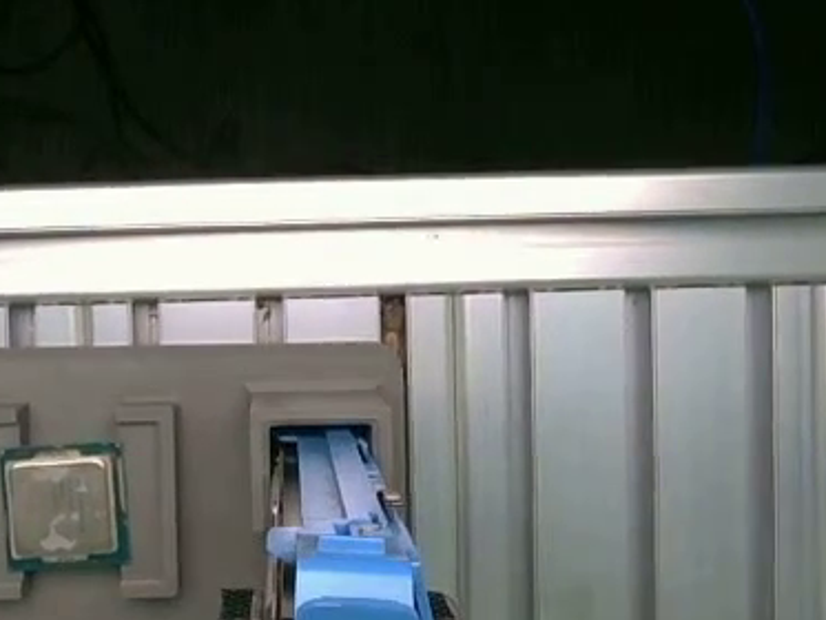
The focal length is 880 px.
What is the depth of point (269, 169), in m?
1.112
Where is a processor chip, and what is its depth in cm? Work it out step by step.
Location: (58, 488)
Edges: (59, 447), (68, 564)
Size in pixels = √((68 - 59)² + (564 - 447)²) = 117 px
Actual size ≈ 3.6 cm
Depth = focal length × actual size / size in pixels = 880 × 3.6 / 117 = 27.1 cm
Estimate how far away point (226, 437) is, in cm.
27.5
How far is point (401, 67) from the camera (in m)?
1.113
